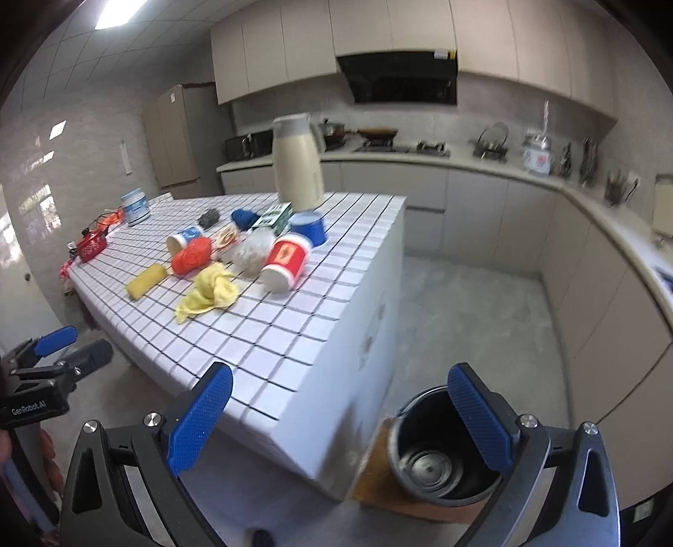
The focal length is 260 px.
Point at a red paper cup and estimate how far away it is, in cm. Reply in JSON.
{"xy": [288, 255], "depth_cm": 38.1}
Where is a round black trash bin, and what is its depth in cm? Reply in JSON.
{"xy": [435, 460], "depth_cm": 51.8}
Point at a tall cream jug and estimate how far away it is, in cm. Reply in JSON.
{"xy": [298, 139], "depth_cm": 55.0}
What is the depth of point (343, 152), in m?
1.769
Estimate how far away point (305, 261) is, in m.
0.410
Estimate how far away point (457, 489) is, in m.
0.413
